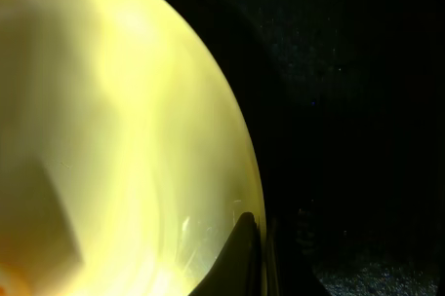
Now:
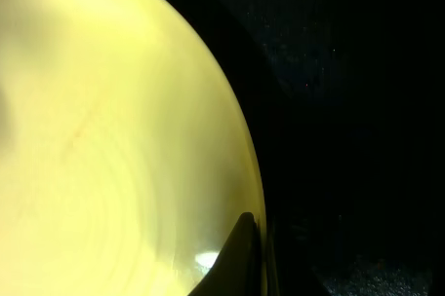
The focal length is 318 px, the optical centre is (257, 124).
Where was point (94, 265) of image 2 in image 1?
[108, 273]
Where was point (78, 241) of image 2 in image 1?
[93, 251]
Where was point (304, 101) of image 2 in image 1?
[311, 117]
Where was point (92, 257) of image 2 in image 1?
[106, 266]
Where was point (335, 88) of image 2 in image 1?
[340, 105]
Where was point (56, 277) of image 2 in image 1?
[70, 285]
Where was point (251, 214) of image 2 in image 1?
on the gripper
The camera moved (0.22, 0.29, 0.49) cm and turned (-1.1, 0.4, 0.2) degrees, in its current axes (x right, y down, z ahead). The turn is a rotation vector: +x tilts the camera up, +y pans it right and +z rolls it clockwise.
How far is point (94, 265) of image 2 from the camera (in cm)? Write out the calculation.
Same point in image 1: (108, 273)
Lens distortion: small
Without the rotation = (108, 273) rotated by (1.1, -0.4, -0.2) degrees = (107, 267)
Parallax in x = 107 − 94 = 13 px
Pixels from centre = 107 − 257 = -150 px
Depth = (focal length × move right − pixels from centre × move ahead) ÷ parallax = (318 × 0.22 − (-150) × 0.49) ÷ 13 = (69.96 − (-73.5)) ÷ 13 = 143.46 ÷ 13 = 11.0 cm
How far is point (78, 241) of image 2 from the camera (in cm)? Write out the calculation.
Same point in image 1: (93, 251)
Lens distortion: small
Without the rotation = (93, 251) rotated by (1.1, -0.4, -0.2) degrees = (92, 245)
Parallax in x = 92 − 78 = 14 px
Pixels from centre = 92 − 257 = -165 px
Depth = (focal length × move right − pixels from centre × move ahead) ÷ parallax = (318 × 0.22 − (-165) × 0.49) ÷ 14 = (69.96 − (-80.85)) ÷ 14 = 150.81 ÷ 14 = 10.8 cm
